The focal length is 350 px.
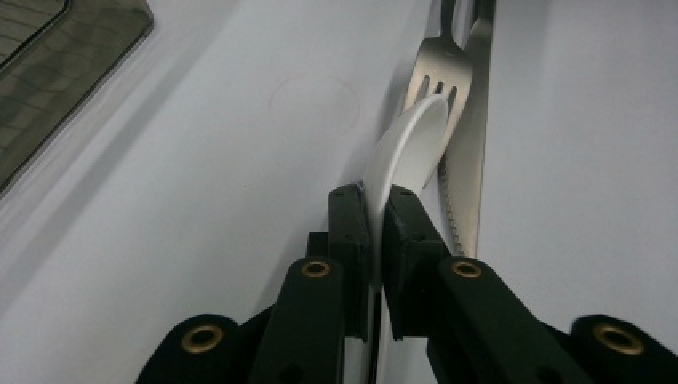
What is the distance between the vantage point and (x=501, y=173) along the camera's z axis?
137 millimetres

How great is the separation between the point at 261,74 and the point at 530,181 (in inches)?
4.87

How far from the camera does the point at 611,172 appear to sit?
138 millimetres

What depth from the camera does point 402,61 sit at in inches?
6.45

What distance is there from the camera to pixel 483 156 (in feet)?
0.46

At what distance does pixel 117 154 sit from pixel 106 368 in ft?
0.26

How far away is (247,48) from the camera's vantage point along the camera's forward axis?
167 mm

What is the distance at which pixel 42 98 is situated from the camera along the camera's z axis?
131 mm

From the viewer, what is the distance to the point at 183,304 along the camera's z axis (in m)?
0.11

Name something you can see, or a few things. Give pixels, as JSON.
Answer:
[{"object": "spoon", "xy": [408, 148]}]

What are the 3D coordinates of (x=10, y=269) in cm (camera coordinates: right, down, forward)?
(-11.3, 2.6, 11.8)

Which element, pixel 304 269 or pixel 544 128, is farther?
pixel 544 128

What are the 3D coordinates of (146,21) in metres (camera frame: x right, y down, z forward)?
(-0.093, -0.083, 0.167)

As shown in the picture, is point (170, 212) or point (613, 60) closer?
point (170, 212)

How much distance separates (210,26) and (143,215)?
0.338 ft

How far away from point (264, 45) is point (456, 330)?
0.15m

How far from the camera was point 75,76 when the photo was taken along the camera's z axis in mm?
141

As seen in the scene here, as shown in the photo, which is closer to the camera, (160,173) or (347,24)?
(160,173)
